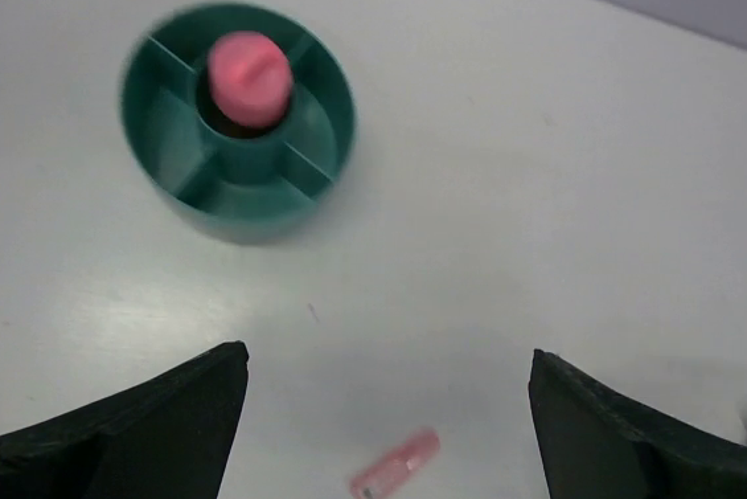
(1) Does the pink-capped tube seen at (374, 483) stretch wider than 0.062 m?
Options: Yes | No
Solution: No
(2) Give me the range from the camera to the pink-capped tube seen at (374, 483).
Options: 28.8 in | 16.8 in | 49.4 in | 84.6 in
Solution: 16.8 in
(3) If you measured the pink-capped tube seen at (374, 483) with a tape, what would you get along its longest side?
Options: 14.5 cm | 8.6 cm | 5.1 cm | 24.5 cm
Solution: 8.6 cm
